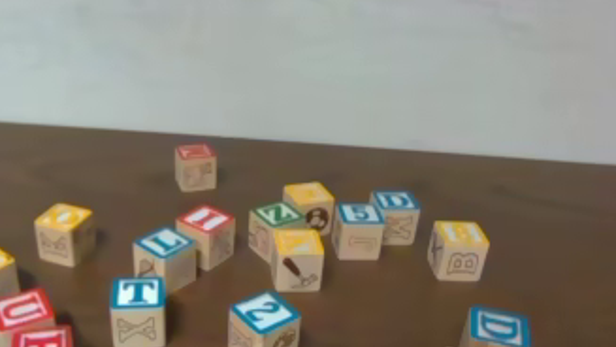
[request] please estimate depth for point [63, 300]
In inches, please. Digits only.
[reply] 14.6
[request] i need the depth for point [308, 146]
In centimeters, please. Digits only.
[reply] 62.1
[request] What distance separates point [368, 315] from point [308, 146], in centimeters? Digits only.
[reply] 26.2
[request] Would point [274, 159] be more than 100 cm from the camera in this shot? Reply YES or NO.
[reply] NO
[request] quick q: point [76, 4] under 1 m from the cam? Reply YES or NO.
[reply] YES
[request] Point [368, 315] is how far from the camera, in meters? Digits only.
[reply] 0.389
